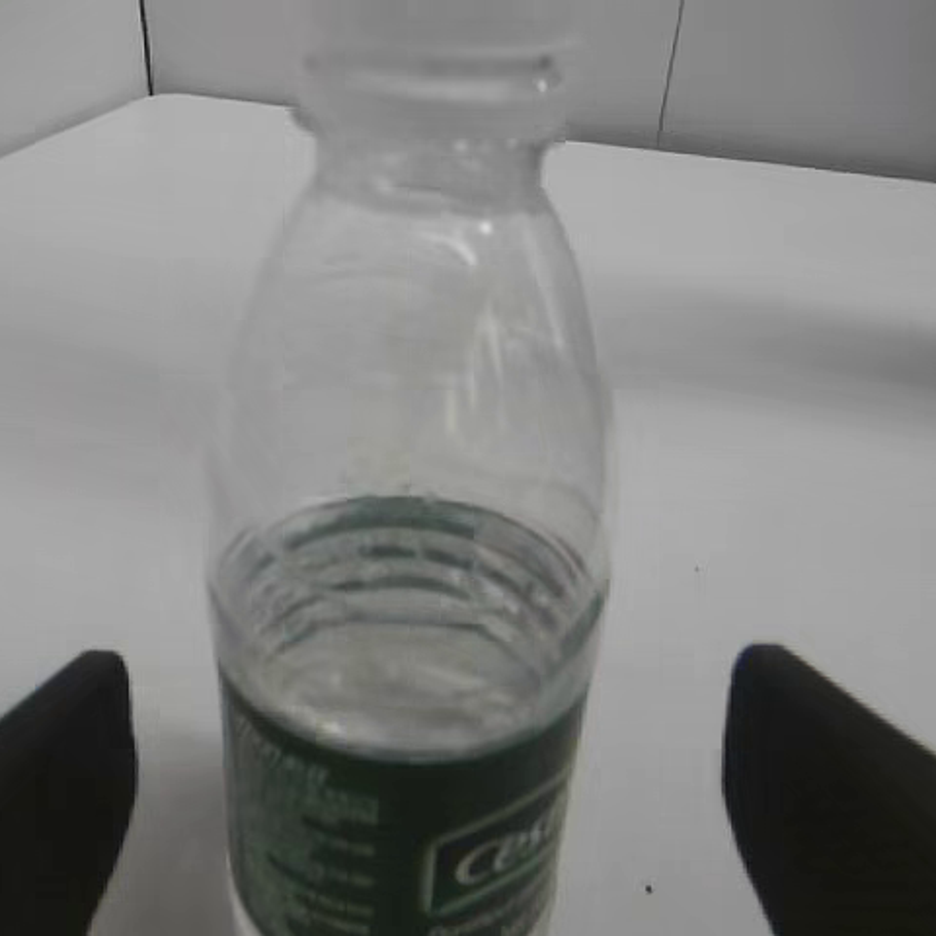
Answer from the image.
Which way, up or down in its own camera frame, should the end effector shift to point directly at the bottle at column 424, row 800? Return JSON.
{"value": "down"}
